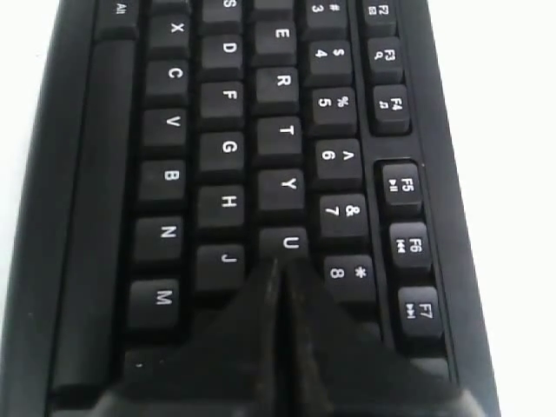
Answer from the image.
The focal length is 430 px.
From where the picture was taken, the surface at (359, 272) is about 12.7 cm away.
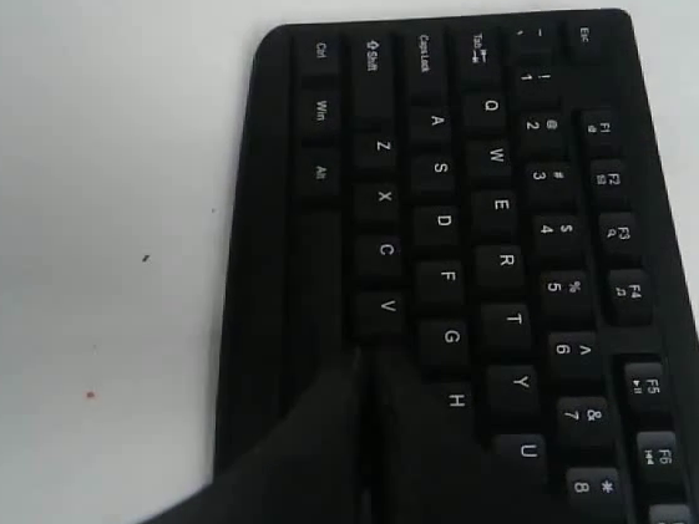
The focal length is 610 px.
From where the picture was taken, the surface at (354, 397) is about 9.3 cm away.
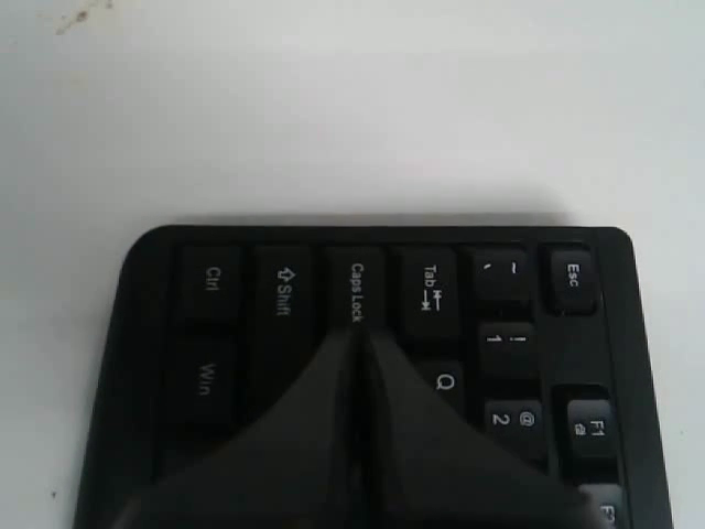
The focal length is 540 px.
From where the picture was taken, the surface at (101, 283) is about 16.0 cm away.
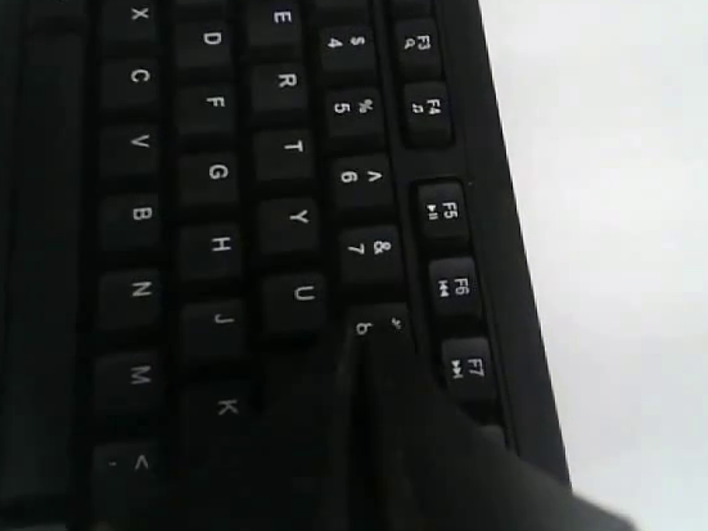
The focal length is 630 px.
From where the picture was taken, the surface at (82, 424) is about 14.3 cm away.
